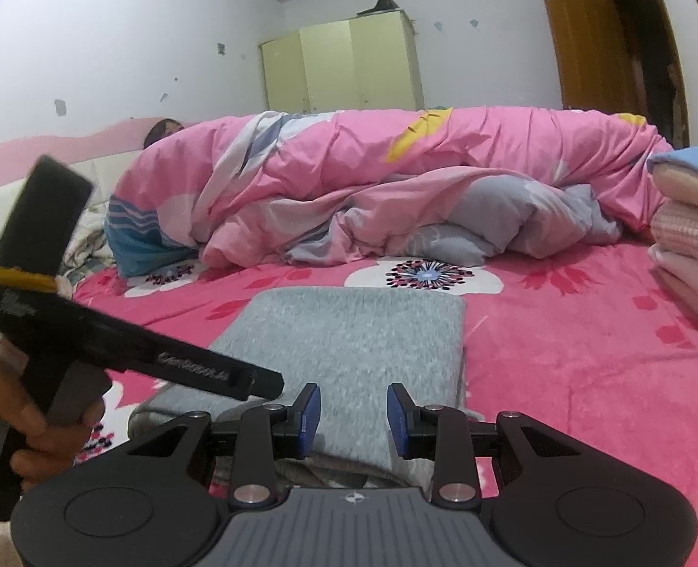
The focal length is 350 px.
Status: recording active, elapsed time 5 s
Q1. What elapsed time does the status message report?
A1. The status message reports an elapsed time of 5 s.

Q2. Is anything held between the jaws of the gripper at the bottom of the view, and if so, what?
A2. Nothing is held between them.

Q3. Depth estimate for point <534, 114>, please. (Unit: metres)
A3. 0.615 m

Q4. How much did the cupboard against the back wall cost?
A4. Can't tell from the photo.

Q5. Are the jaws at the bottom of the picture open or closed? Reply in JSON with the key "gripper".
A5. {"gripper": "open"}

Q6. Along the viewing direction, how far away is point <550, 94>? (Unit: metres)
A6. 1.995 m

